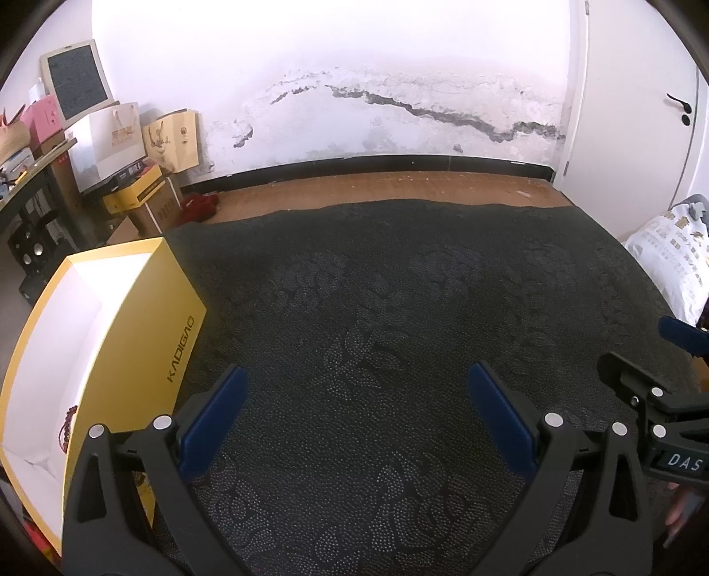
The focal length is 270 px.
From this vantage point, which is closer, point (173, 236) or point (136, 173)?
point (173, 236)

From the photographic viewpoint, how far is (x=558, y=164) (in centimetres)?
129.1

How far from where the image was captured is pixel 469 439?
0.176m

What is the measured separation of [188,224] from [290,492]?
0.448m

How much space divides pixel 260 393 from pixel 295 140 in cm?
141.9

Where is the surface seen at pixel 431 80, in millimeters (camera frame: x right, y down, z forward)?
(395, -1069, 1067)

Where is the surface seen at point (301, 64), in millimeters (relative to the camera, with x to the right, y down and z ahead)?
(-265, -1090, 984)

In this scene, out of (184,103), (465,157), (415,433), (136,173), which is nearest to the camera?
(415,433)

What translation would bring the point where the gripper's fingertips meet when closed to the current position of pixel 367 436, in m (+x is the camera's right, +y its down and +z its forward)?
(0.009, 0.080, 0.056)

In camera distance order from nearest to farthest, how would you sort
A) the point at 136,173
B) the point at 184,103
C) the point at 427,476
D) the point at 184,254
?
the point at 427,476, the point at 184,254, the point at 136,173, the point at 184,103

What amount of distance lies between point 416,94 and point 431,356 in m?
1.419

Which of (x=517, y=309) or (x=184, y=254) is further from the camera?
(x=184, y=254)

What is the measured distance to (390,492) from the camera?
0.508 ft

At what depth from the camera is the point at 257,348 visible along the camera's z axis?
0.245 metres

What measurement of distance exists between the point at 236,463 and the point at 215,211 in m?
1.395

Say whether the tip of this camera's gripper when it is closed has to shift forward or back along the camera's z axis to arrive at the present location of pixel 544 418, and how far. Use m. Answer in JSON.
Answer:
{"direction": "back", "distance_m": 0.070}

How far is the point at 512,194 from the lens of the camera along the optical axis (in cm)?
128.8

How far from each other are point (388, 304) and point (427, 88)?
1.381 m

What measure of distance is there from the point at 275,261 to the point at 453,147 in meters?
1.445

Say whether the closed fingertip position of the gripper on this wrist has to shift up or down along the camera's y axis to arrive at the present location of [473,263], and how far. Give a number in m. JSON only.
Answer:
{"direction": "up", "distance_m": 0.063}

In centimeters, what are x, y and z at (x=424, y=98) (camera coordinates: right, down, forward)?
(36.4, -99.4, 114.6)

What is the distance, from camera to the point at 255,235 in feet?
1.210

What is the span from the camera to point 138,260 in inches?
8.53

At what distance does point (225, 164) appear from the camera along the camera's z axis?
4.403 feet

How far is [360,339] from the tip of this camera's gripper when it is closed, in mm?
118

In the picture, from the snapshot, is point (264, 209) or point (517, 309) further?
point (264, 209)

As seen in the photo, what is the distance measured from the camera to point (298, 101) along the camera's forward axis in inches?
44.67
